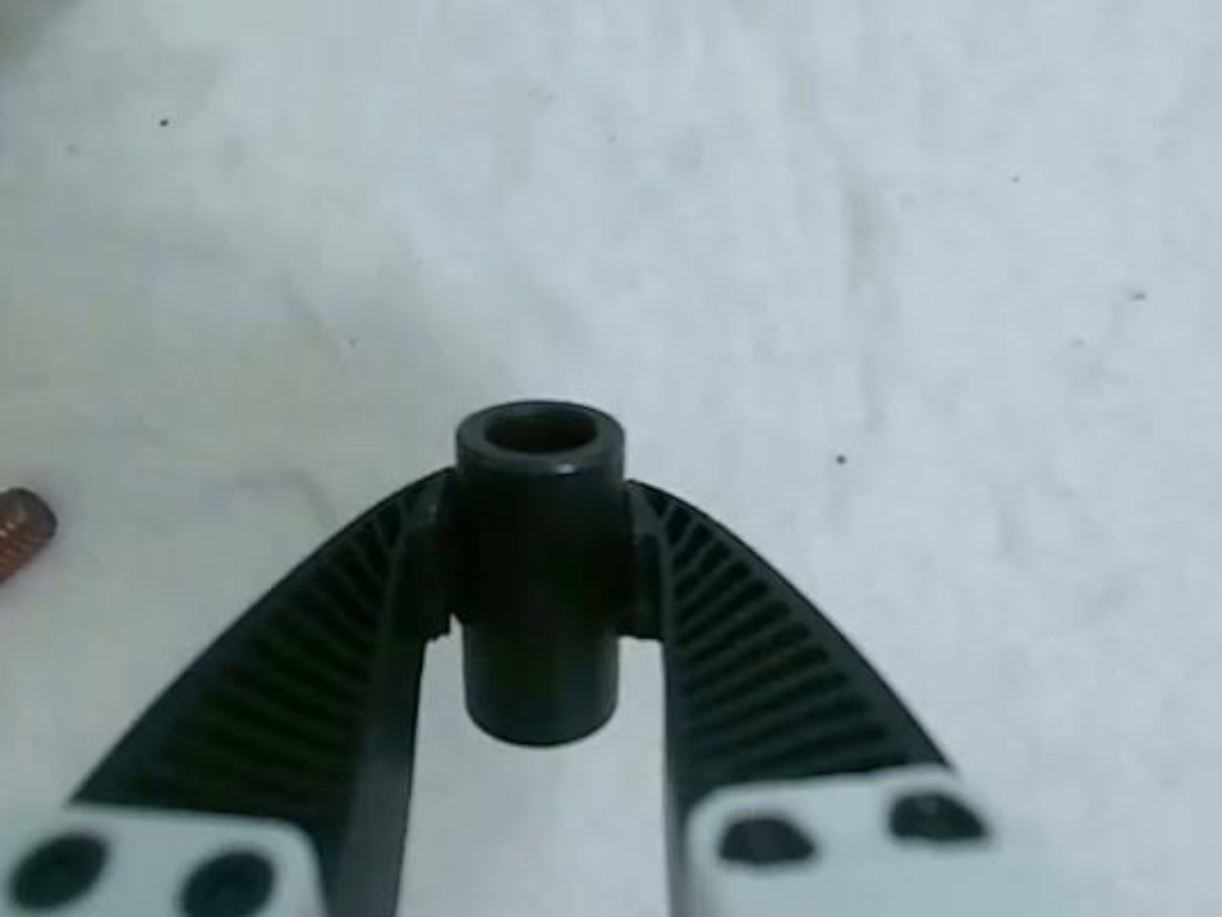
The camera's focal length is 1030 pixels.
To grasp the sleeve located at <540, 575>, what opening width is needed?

21 millimeters

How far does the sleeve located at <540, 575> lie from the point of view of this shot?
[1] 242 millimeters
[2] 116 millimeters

[2]

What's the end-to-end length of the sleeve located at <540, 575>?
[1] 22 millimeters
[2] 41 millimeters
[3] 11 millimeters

[2]

